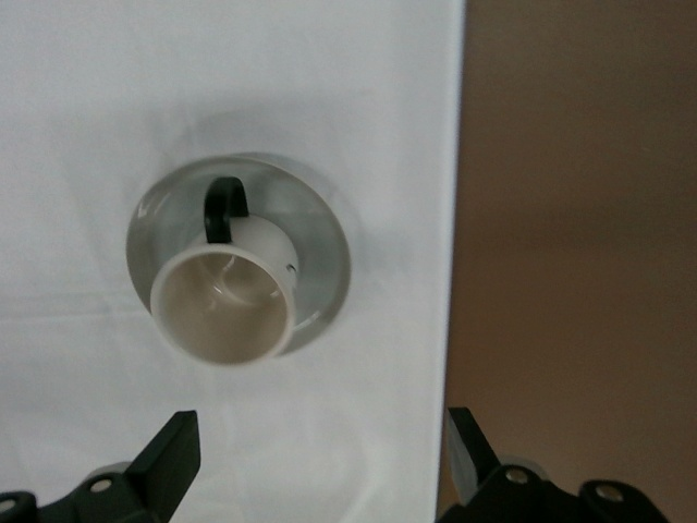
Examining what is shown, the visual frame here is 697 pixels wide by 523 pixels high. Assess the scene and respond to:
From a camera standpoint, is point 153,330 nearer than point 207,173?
No

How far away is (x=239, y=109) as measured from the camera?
31.3cm

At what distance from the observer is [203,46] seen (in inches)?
11.63

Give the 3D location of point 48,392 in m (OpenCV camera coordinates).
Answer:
(-0.306, 0.131, 0.422)

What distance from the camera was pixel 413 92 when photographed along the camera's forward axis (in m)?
0.308

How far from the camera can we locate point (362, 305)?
0.381 metres

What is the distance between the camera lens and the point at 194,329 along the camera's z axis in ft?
1.054

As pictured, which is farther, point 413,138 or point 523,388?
point 523,388

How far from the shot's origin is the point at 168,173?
0.332 meters

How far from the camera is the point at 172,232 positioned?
0.343m

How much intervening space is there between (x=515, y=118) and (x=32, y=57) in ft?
1.160

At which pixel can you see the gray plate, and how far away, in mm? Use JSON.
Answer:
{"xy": [317, 231], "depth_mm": 343}

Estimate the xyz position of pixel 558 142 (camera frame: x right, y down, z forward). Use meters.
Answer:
(0.160, -0.093, 0.323)

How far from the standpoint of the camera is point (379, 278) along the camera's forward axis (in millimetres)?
369

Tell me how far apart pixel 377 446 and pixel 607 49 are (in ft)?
1.350

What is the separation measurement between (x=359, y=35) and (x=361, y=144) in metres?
0.075

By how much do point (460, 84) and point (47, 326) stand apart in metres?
0.418
